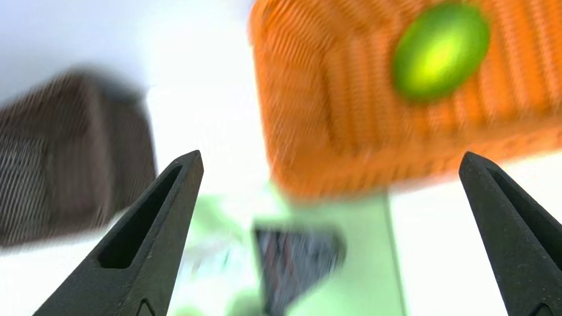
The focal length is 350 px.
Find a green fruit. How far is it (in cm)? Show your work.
Position in the image: (443, 44)
Edges: (412, 23), (467, 79)
Apparent size = √((467 − 412)² + (79 − 23)²) = 78 px
Actual size ≈ 6.3 cm
Depth = focal length × actual size ÷ apparent size = 350 × 6.3 ÷ 78 = 28.3 cm
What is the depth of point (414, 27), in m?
0.278
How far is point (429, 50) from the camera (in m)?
0.268
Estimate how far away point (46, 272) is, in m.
0.603
